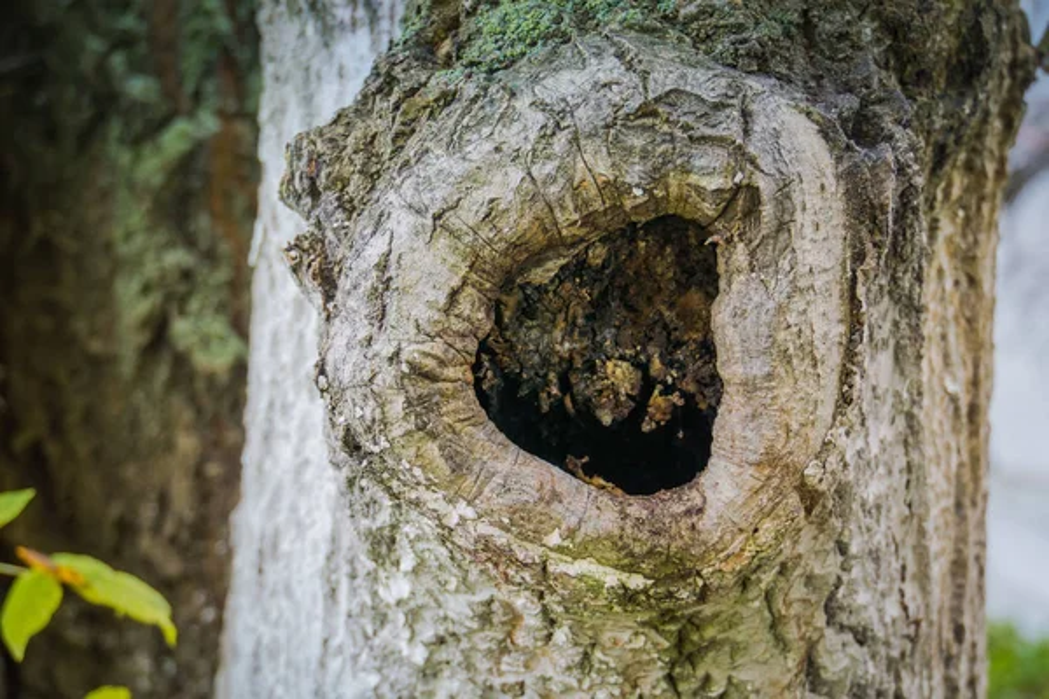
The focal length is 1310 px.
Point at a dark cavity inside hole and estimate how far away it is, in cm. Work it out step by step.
Location: (611, 360)
Edges: (565, 469), (677, 217)
Span in pixels = √((677 - 565)² + (469 - 217)²) = 276 px
Physical span ≈ 11.2 cm
Depth = focal length × physical span / span in pixels = 1310 × 11.2 / 276 = 53.2 cm
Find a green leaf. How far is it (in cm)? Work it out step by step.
Location: (118, 591)
Edges: (51, 556), (177, 631)
Span in pixels = √((177 - 51)² + (631 - 556)²) = 147 px
Physical span ≈ 4.9 cm
Depth = focal length × physical span / span in pixels = 1310 × 4.9 / 147 = 43.7 cm
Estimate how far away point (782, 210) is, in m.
0.480
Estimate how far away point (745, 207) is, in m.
0.482
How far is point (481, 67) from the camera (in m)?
0.519
